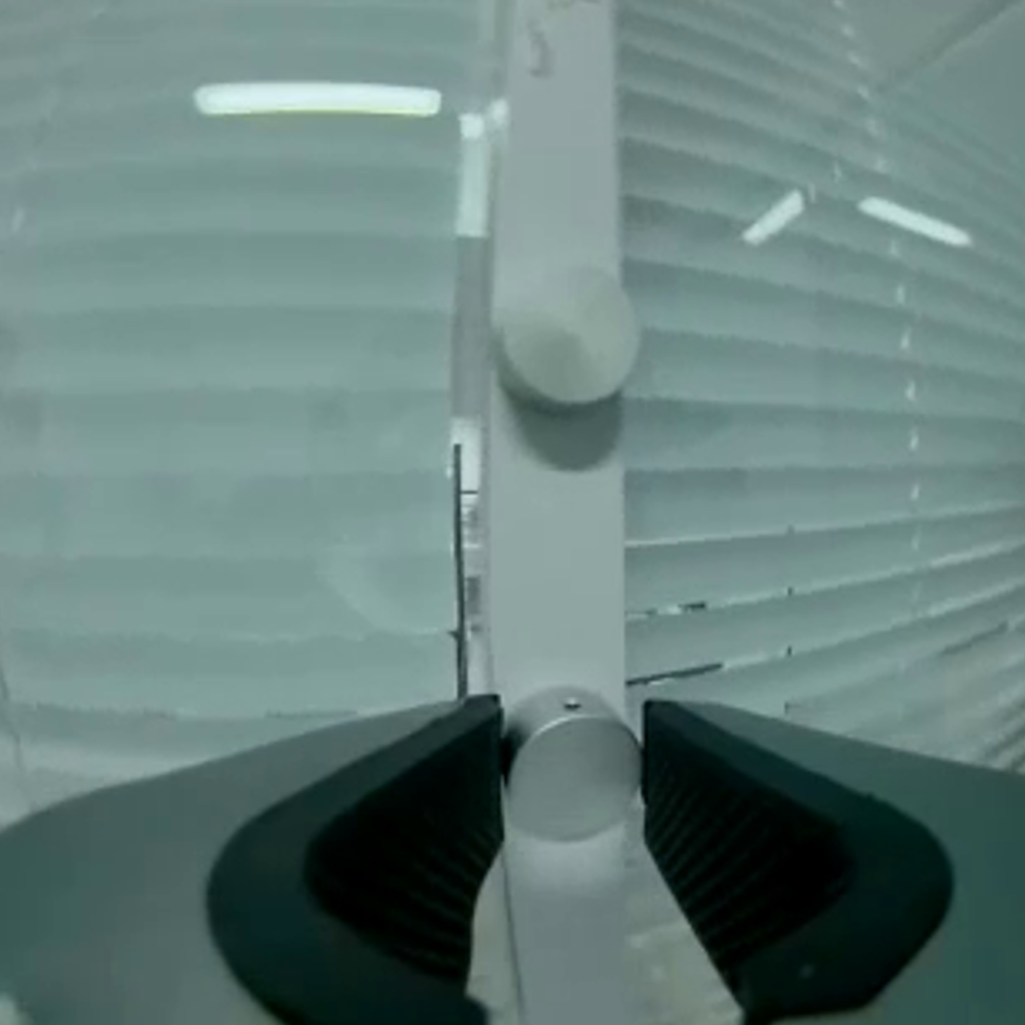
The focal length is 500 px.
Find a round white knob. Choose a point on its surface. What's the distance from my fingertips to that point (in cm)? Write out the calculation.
Where the fingertips would meet: pixel (606, 694), depth ≈ 11.0 cm
Round white knob: pixel (565, 335), depth ≈ 10.0 cm
Ahead = object depth - fingertip depth = 10.0 - 11.0 = -1.0 cm
Right of the fingertips ≈ -0.9 cm
Down from the fingertips ≈ -7.9 cm
Straight-line distance = √(ahead² + right² + down²) = √((-1.0)² + (-0.9)² + (-7.9)²) = 8.0 cm
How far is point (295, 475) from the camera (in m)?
0.112
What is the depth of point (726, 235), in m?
0.155
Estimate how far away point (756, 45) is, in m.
0.168
